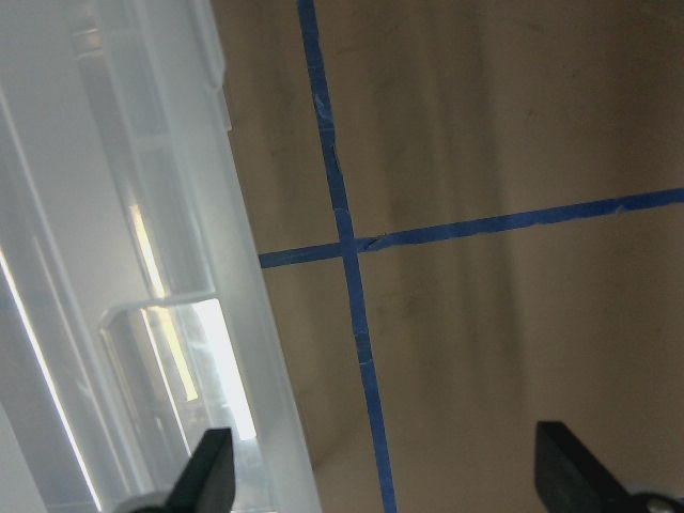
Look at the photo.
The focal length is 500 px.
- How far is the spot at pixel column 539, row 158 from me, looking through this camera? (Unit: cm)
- 30.8 cm.
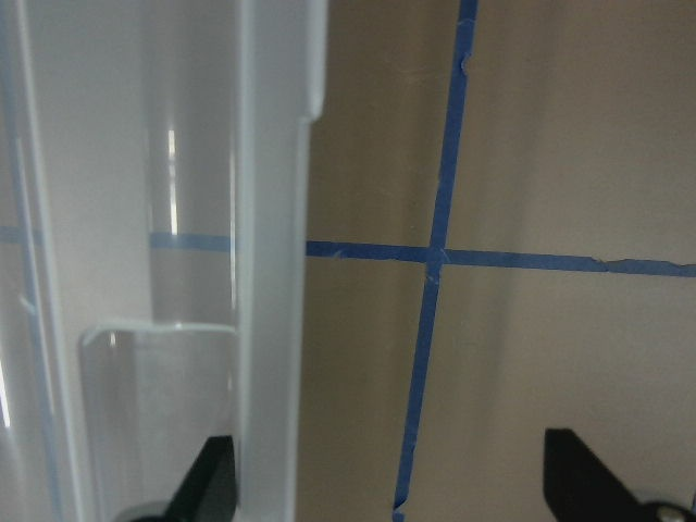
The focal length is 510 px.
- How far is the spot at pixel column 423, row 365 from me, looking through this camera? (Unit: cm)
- 34.2 cm.
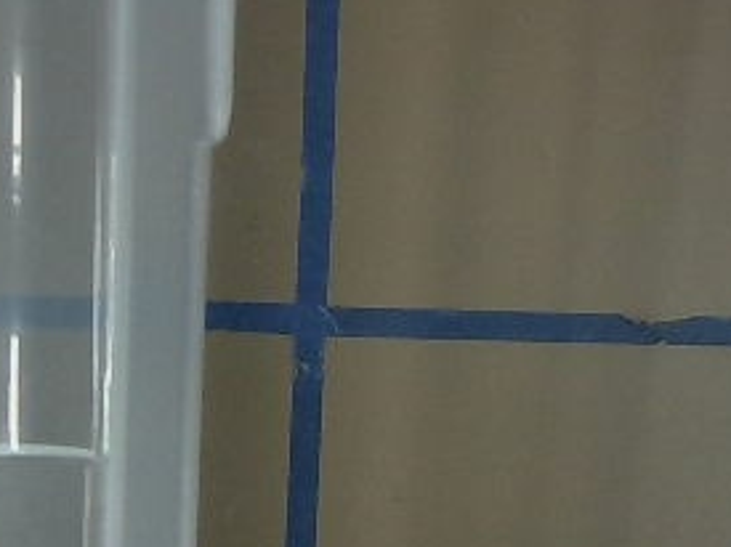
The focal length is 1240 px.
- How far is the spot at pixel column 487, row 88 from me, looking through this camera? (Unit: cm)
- 38.1 cm.
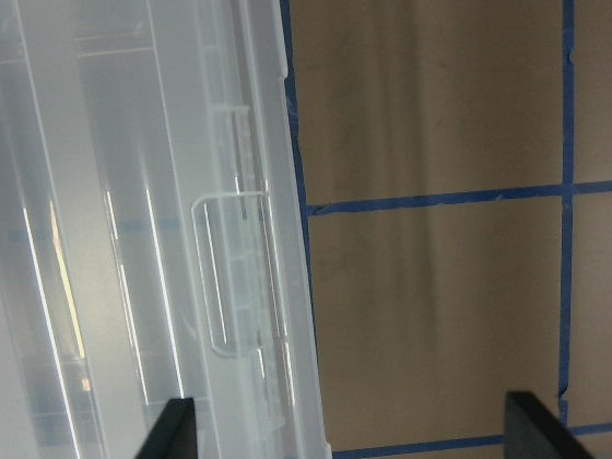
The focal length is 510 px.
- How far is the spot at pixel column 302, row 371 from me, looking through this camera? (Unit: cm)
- 26.8 cm.
